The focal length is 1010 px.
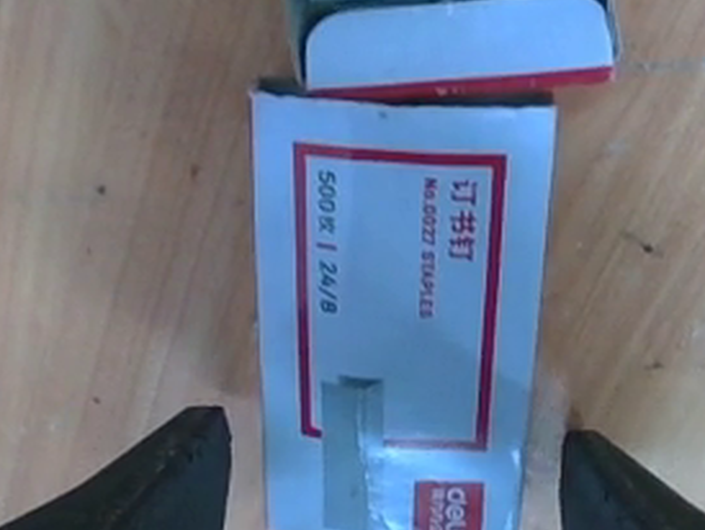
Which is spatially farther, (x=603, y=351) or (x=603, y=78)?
(x=603, y=351)

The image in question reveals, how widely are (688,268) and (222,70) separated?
0.069m

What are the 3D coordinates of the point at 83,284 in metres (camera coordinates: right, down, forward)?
(-0.041, 0.003, 0.156)

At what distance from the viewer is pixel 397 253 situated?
0.129m

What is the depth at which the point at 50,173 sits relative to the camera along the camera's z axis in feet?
0.494

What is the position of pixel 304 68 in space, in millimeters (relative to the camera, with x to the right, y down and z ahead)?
(-6, -25, 128)

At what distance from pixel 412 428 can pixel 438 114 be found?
0.044 metres

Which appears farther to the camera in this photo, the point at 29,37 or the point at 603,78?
the point at 29,37

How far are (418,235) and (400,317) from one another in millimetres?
12

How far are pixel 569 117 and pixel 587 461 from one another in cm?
4.5

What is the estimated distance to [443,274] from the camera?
5.06 inches

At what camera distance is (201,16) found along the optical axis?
0.138m

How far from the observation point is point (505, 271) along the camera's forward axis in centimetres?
12.8

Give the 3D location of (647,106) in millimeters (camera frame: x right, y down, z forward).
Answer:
(38, -20, 130)

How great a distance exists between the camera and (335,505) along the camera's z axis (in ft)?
0.477

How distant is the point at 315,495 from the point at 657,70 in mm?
76

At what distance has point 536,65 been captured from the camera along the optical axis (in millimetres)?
121

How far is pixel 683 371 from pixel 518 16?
0.057 meters

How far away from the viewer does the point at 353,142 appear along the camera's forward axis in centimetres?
12.5

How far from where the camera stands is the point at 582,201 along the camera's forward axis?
0.136 m
